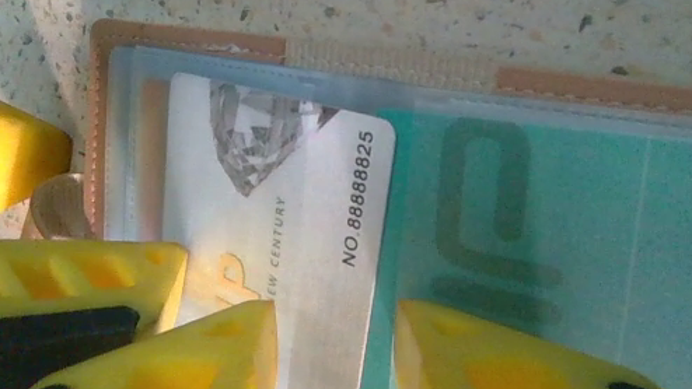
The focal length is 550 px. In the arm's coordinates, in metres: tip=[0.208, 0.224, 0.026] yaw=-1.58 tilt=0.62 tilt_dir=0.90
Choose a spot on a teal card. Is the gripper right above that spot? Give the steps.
Teal card: at (579, 217)
Going straight down, the gripper lands at: (353, 312)
Offset right in the image: about 0.037 m
Offset up in the image: about 0.021 m
Image right, in the arm's axes = (cos(yaw), sin(yaw)) = (cos(-1.58), sin(-1.58)) = (-0.009, -1.000)
Image up, in the arm's axes = (-sin(yaw), cos(yaw)) = (1.000, -0.009)
Move = offset right * image right + offset up * image up = 0.037 * (-0.009, -1.000) + 0.021 * (1.000, -0.009) = (0.021, -0.037) m
Target = tip + move = (0.208, 0.224) + (0.021, -0.037) = (0.229, 0.187) m
Length of the move = sqrt(0.021^2 + (-0.037)^2) = 0.043 m
Lined up (within 0.02 m)? 0.043 >= 0.02, so no
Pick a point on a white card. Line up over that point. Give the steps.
White card: at (296, 203)
Going straight down, the gripper lands at: (353, 312)
Offset right in the image: about -0.011 m
Offset up in the image: about 0.019 m
Image right, in the arm's axes = (cos(yaw), sin(yaw)) = (cos(-1.58), sin(-1.58)) = (-0.009, -1.000)
Image up, in the arm's axes = (-sin(yaw), cos(yaw)) = (1.000, -0.009)
Move = offset right * image right + offset up * image up = -0.011 * (-0.009, -1.000) + 0.019 * (1.000, -0.009) = (0.019, 0.011) m
Target = tip + move = (0.208, 0.224) + (0.019, 0.011) = (0.227, 0.235) m
Length of the move = sqrt(0.019^2 + 0.011^2) = 0.022 m
Lined up before the move (within 0.02 m)? 0.022 >= 0.02, so no
